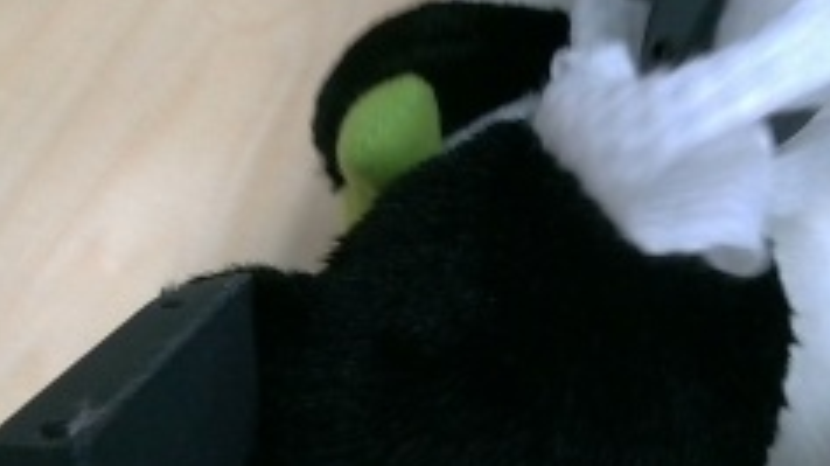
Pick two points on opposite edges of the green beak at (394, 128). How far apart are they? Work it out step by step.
Real span ≈ 1.8 cm
Edge pixels: (341, 173), (432, 97)
Apparent span = sqrt((432 - 341)^2 + (173 - 97)^2) = 119 px
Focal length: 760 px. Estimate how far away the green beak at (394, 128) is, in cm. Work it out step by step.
Depth = focal length * real span / apparent span = 760 * 1.8 / 119 = 11.5 cm
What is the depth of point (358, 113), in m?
0.114
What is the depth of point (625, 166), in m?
0.091
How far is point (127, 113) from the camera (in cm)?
25.2
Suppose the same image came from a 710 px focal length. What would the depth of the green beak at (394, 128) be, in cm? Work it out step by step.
Depth = focal length * real span / apparent span = 710 * 1.8 / 119 = 10.7 cm
